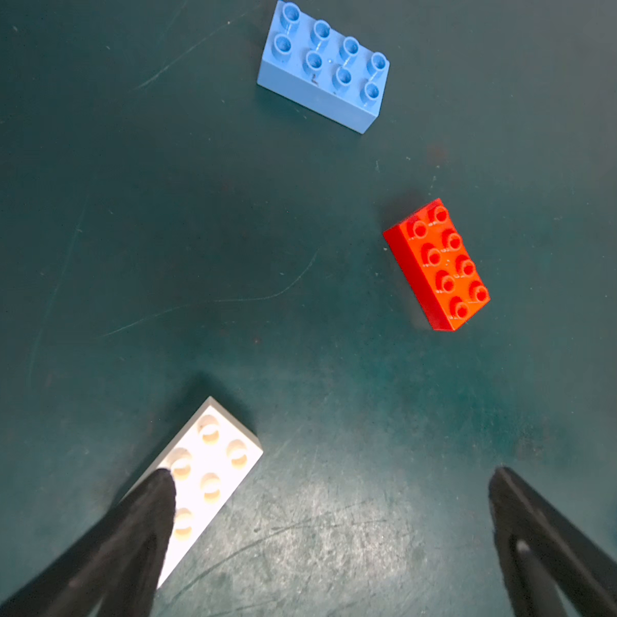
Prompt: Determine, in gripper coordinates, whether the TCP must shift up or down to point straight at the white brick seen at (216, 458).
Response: To aim directly at the white brick seen at (216, 458), the end effector must shift, in its own frame, down.

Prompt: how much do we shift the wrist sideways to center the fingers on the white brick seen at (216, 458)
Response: Roughly 4.8 cm left for the white brick seen at (216, 458).

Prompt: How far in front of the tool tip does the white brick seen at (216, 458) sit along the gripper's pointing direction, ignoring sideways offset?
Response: Roughly 3.8 cm.

